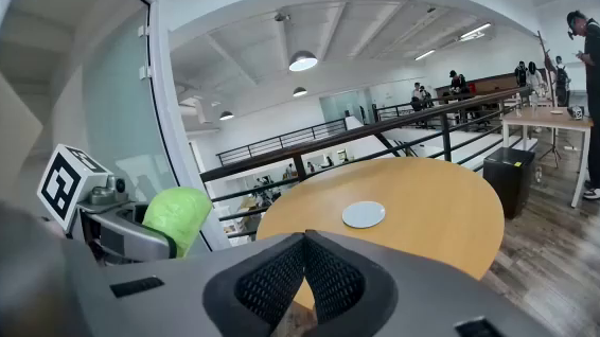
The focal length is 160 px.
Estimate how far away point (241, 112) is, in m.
6.10
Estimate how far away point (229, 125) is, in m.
6.12
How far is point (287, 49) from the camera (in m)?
4.87
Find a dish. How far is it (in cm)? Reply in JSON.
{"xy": [365, 215], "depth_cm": 52.7}
